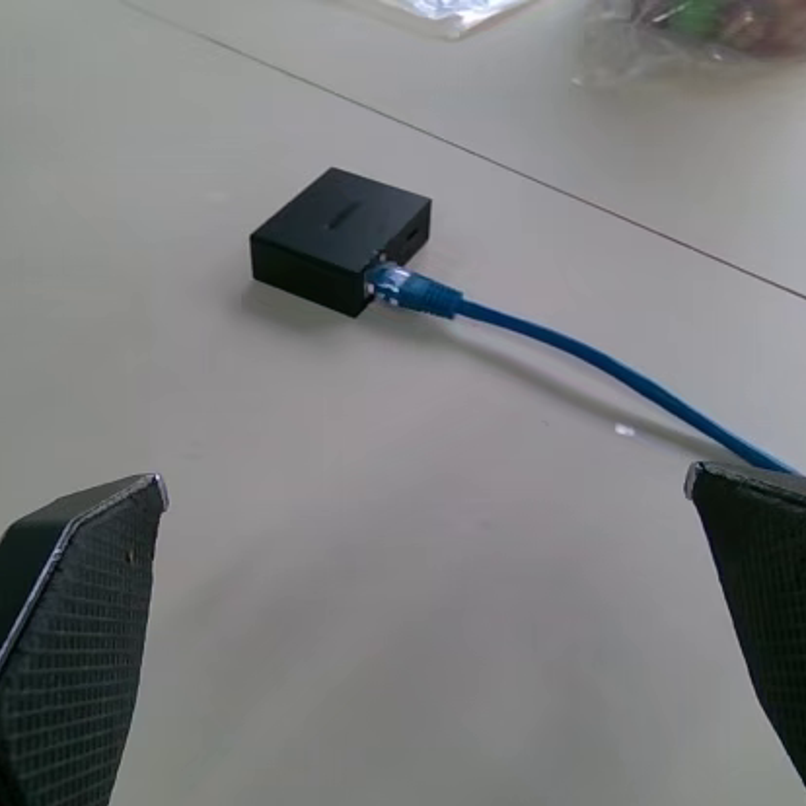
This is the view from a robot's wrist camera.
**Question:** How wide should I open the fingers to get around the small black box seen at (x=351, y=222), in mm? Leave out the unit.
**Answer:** 47

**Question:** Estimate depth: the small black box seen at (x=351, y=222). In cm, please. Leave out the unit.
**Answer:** 26.5

